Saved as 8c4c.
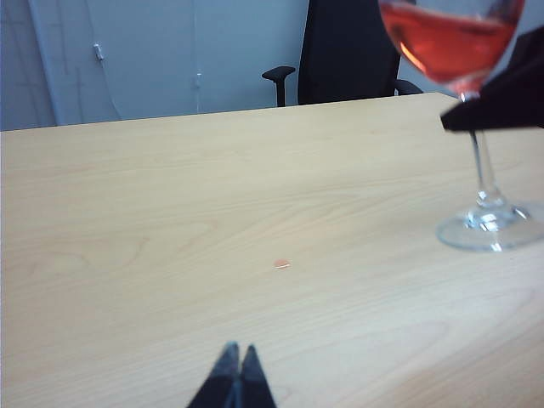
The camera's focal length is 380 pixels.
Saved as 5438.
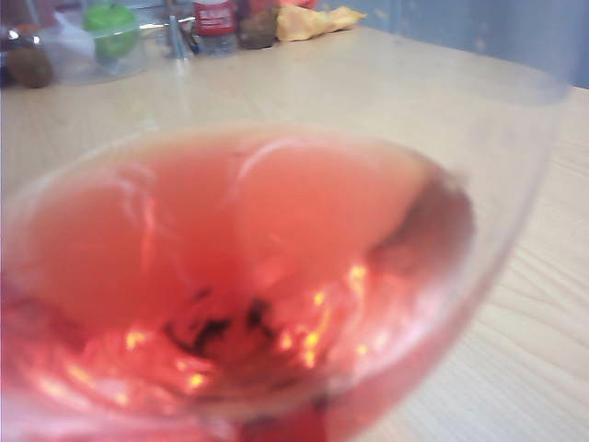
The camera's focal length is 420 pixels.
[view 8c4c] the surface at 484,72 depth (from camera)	8.6 inches.
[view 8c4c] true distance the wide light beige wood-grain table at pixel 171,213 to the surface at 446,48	12.3 inches.
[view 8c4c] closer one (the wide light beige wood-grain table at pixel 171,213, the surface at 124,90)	The wide light beige wood-grain table at pixel 171,213.
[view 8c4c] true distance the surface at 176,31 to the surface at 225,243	63.7 inches.
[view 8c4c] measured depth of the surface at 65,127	24.9 inches.
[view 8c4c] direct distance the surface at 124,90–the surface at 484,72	70.4 inches.
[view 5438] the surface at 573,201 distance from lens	11.9 inches.
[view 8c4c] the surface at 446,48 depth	8.4 inches.
